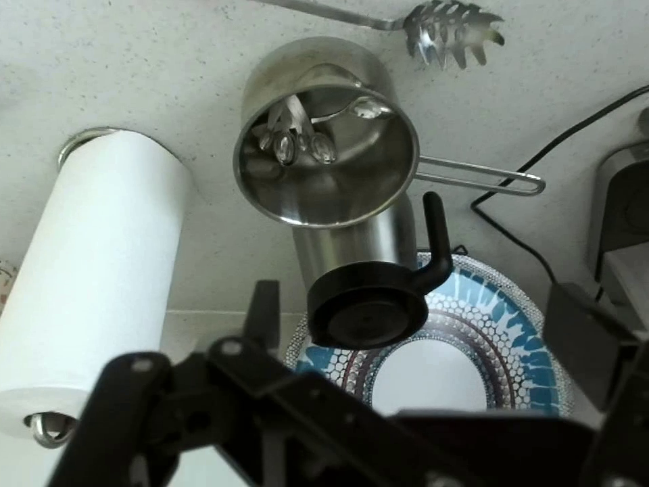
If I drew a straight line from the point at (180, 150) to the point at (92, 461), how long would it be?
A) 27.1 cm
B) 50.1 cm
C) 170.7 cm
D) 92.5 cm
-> B
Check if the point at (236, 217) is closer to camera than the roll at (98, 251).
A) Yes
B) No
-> B
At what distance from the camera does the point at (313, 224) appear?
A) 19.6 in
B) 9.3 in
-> A
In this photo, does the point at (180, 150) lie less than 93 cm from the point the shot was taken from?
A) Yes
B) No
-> A
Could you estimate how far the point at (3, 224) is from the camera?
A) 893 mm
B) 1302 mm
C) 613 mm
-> C
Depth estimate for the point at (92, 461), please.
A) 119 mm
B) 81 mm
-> B
